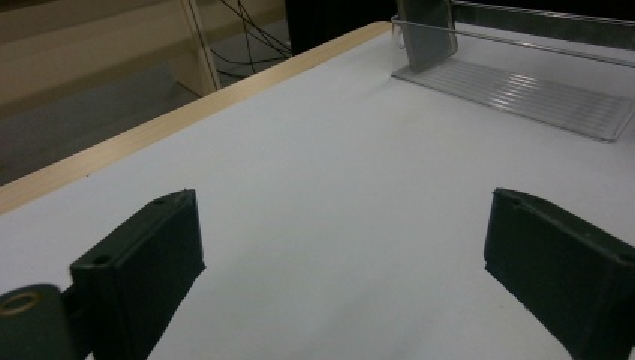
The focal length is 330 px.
depth of point 155,99
approximately 196.9 centimetres
Can you tell how far point 300,176 is from the camera?
approximately 30.7 centimetres
From point 298,251, how far is point 56,240?
approximately 20.8 centimetres
In this image, which is closer: point 376,63 or point 450,294?
point 450,294
Identify the one closer to the camera: point 451,131 or point 56,240.
point 56,240
Find out if point 298,251 is farther than 10 centimetres from the camera
yes
Give the 3D distance separating point 376,63 and point 155,99.
approximately 186.6 centimetres
